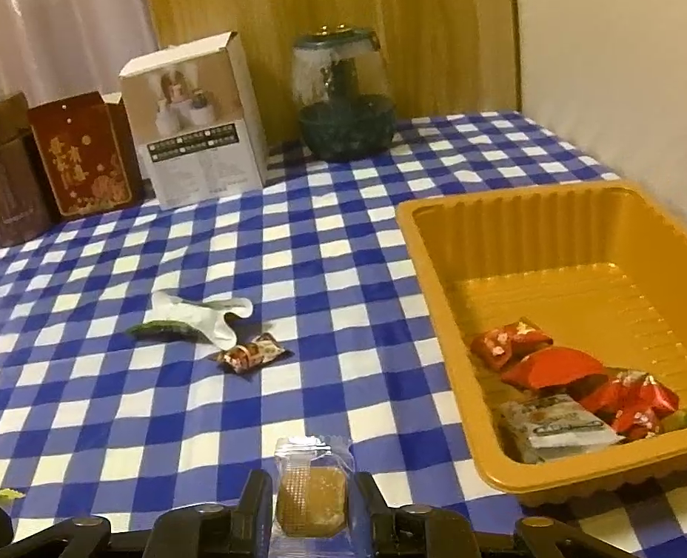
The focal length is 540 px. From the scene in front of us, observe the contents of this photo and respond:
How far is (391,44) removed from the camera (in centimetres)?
74.1

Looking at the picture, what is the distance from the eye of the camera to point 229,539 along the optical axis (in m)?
0.09

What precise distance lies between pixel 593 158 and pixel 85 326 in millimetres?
613

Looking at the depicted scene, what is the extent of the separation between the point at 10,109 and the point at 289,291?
0.47 m

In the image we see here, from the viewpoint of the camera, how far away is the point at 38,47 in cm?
134.7

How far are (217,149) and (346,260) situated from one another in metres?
0.24

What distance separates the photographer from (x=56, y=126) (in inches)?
24.33

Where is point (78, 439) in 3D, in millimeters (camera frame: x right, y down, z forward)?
(-187, 110, 347)

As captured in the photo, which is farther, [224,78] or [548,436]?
[224,78]

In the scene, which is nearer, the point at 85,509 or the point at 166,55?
the point at 85,509

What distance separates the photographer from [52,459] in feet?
1.09

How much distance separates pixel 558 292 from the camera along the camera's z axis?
1.366ft

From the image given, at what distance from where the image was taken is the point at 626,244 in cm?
42.1

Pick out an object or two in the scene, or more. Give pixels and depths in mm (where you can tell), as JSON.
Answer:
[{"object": "pouch", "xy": [200, 314], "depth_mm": 421}, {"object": "clear-wrapped brown biscuit", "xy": [312, 493]}, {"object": "grey packet", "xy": [560, 425], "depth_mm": 237}, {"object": "candy", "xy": [254, 353], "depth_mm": 387}]

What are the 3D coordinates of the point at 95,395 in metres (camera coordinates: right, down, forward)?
(-0.189, 0.086, 0.388)

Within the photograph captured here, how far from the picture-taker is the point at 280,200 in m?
0.63

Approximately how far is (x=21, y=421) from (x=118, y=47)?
54.09 inches

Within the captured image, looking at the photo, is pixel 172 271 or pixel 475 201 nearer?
pixel 475 201
